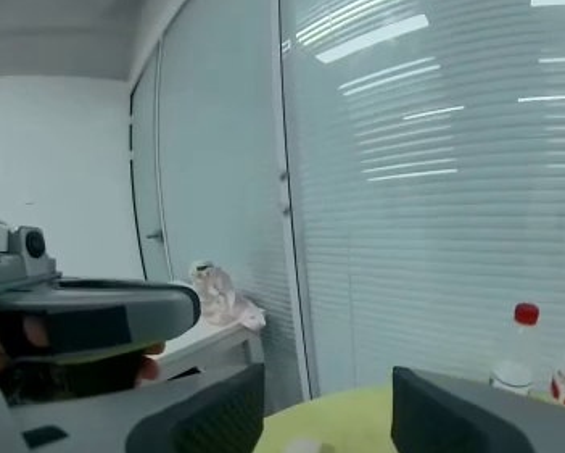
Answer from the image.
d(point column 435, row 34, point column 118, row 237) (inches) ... 99.8
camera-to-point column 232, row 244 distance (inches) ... 36.8
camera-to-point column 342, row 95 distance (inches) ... 21.4
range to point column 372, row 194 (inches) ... 20.6
